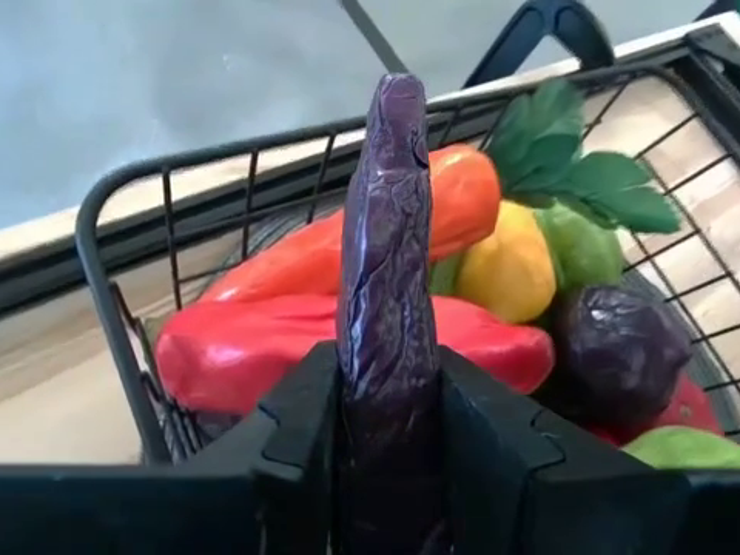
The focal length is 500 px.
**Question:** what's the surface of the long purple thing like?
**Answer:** it's shiny and wrinkled, with lots of creases.

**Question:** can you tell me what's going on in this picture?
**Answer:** a black gripper is holding a long purple vegetable-like object above a wire basket of colorful fake-looking fruits and vegetables.

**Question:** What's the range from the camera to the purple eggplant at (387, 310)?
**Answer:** 9.1 cm

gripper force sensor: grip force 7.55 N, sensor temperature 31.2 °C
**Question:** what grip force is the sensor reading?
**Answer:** 7.55 N

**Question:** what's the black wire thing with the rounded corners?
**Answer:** a wire basket

